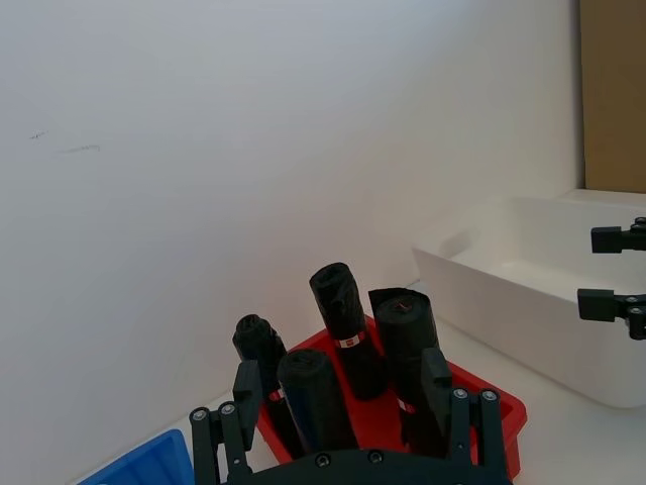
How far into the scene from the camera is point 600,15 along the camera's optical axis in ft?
2.30

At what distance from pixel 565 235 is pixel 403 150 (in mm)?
255

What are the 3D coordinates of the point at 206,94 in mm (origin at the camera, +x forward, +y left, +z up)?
(461, 138, 166)

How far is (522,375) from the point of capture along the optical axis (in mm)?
425

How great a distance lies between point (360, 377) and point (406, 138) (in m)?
0.36

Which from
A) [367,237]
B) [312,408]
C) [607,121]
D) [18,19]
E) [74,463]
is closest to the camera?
[312,408]

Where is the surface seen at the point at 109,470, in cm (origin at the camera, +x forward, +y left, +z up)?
(36.3, 19.8, -21.5)

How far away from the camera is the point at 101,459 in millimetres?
470

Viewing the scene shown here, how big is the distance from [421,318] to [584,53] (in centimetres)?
73.3

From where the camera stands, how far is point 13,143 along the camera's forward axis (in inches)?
15.12

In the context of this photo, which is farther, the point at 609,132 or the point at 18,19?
the point at 609,132

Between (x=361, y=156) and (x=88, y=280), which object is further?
(x=361, y=156)

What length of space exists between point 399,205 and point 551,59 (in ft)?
1.43

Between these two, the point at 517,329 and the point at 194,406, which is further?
the point at 194,406

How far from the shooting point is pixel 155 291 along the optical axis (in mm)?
469

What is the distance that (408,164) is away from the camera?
0.62m

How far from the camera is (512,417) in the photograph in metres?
0.31

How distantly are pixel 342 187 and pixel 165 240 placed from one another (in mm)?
249

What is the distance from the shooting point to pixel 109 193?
430mm

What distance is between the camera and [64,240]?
41.6 cm

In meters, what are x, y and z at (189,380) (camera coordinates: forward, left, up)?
(0.508, 0.174, -0.184)

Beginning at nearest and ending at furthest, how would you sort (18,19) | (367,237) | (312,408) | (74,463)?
(312,408)
(18,19)
(74,463)
(367,237)

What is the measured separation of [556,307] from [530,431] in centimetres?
11.8
